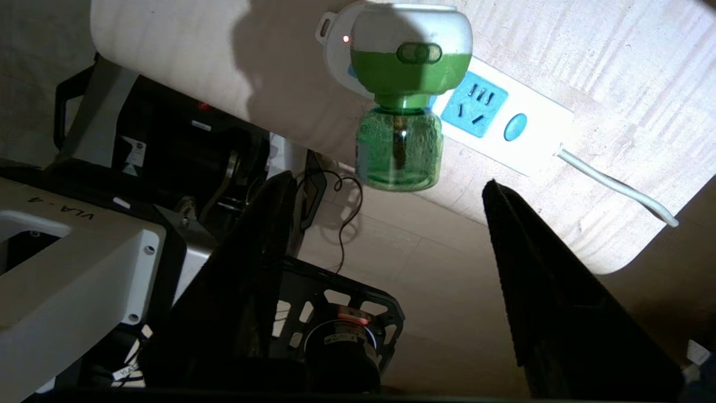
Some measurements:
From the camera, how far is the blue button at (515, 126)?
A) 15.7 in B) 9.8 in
B
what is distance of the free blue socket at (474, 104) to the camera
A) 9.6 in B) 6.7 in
A
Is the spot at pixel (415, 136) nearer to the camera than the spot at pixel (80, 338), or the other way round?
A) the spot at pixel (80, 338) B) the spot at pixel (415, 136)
B
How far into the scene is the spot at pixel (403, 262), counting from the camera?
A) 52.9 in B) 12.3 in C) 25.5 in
A
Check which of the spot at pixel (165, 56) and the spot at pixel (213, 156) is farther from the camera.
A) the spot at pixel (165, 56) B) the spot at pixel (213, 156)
B
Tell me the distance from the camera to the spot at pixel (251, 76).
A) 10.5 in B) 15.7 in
A
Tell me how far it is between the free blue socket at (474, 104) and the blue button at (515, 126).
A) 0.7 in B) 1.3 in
B
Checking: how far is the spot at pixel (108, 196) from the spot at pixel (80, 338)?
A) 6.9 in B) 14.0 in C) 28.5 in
A
